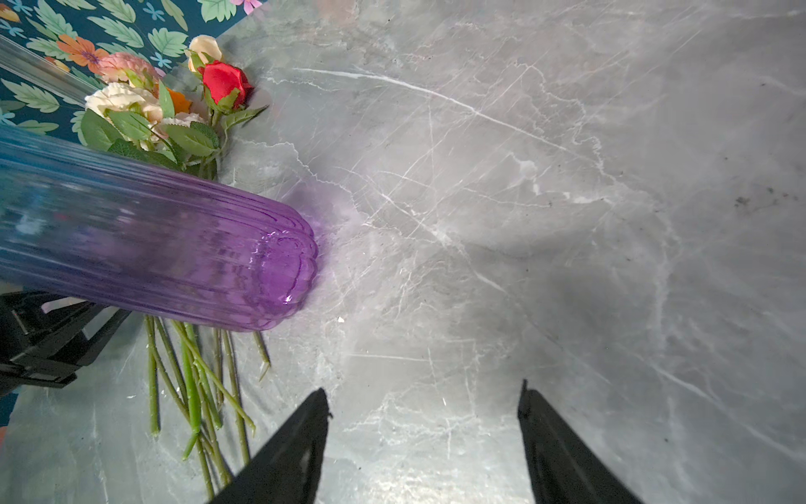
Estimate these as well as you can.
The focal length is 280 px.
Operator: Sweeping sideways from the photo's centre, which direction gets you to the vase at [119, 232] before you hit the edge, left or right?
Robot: Left
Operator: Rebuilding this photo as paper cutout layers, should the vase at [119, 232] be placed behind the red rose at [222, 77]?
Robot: No
